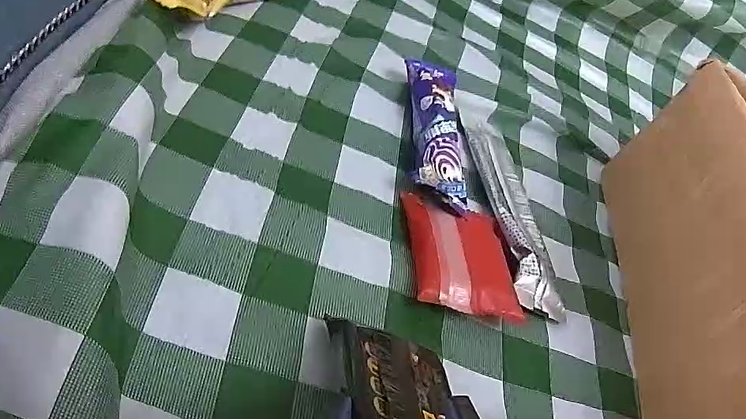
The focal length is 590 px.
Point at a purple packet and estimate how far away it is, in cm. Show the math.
Position in the image: (437, 128)
Endpoints: (409, 139), (463, 135)
Apparent size = √((463 − 409)² + (139 − 135)²) = 54 px
Actual size ≈ 3.1 cm
Distance from the camera = focal length × actual size / apparent size = 590 × 3.1 / 54 = 33.9 cm
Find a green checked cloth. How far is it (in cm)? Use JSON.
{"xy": [228, 215], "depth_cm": 24.4}
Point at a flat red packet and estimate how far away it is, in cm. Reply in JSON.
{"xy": [461, 262], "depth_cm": 27.8}
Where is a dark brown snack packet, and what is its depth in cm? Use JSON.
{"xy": [394, 388], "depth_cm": 15.6}
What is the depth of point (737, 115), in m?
0.295
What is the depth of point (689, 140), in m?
0.335
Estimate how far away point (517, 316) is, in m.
0.275
